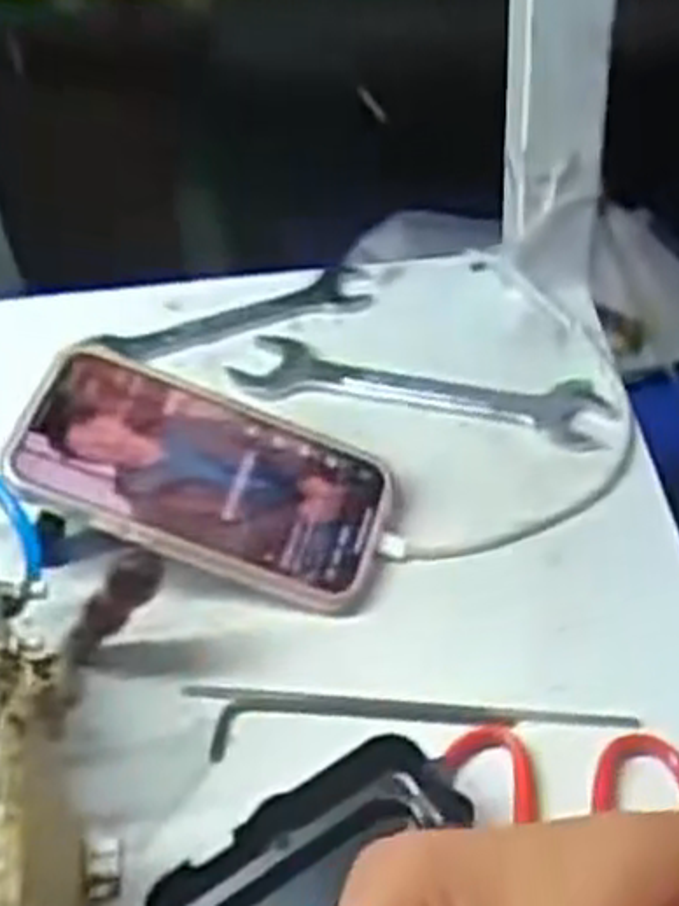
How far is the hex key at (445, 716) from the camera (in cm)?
48.6
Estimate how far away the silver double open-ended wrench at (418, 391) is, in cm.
60.3
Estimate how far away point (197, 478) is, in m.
0.515
